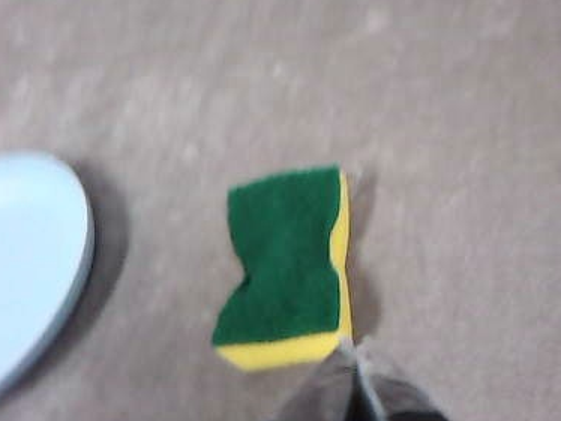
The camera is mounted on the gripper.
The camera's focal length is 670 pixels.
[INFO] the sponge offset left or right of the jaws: Left by 3.3cm
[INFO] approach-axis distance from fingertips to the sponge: 17.0cm
